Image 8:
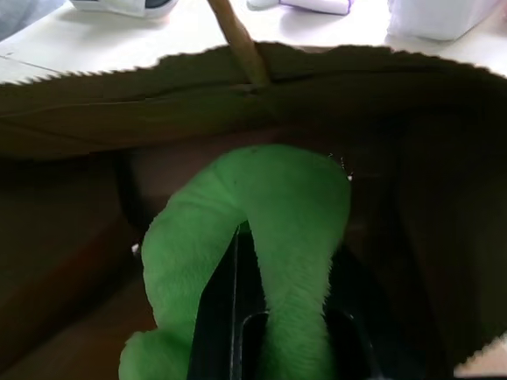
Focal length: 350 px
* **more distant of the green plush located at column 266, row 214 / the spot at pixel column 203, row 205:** spot at pixel column 203, row 205
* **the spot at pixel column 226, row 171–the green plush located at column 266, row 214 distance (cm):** 2.4
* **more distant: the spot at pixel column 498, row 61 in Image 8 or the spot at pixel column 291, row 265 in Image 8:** spot at pixel column 498, row 61 in Image 8
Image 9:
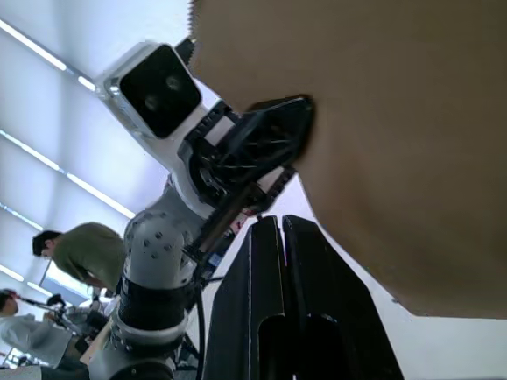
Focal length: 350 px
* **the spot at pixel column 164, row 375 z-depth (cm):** 28.0
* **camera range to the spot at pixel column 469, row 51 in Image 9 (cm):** 8.8
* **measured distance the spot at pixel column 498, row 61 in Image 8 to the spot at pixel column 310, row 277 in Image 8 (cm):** 31.5
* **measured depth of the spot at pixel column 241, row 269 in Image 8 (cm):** 6.7
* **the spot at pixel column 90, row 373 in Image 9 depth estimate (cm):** 27.5
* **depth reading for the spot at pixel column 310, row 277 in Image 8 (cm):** 6.0
